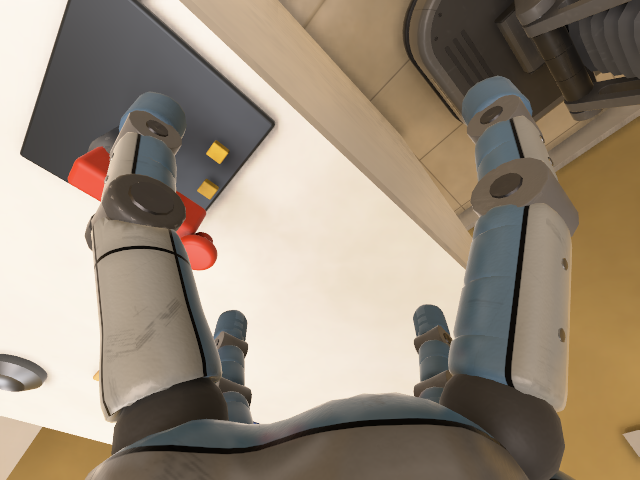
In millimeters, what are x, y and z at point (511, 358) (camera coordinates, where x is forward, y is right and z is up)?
(42, 27, -17)

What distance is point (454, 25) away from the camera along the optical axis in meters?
0.689

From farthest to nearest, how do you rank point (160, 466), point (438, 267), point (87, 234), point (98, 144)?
point (438, 267), point (98, 144), point (87, 234), point (160, 466)

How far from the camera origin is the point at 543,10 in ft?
1.586

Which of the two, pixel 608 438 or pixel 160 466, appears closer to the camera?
pixel 160 466

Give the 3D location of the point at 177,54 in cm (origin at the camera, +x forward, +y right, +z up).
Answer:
(18.2, -8.8, 11.5)

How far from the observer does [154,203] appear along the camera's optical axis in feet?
0.198

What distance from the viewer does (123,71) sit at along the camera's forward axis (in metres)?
0.188

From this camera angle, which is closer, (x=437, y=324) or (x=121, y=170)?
(x=121, y=170)

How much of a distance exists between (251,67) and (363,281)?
215 mm

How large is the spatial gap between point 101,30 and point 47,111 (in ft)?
0.240

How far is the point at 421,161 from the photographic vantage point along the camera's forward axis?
1.139 metres

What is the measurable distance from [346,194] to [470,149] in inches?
41.89

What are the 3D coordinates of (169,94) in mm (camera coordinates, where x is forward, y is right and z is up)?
(196, -100, 97)

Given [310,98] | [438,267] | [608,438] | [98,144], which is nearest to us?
[98,144]

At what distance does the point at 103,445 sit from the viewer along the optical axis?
1635mm

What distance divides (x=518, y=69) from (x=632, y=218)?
1.700 feet

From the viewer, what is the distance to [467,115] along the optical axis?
88 mm

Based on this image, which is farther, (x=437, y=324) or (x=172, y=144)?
(x=437, y=324)

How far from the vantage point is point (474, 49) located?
2.348ft

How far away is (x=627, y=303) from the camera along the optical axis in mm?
715

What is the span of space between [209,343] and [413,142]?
1171mm

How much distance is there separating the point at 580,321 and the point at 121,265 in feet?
3.379
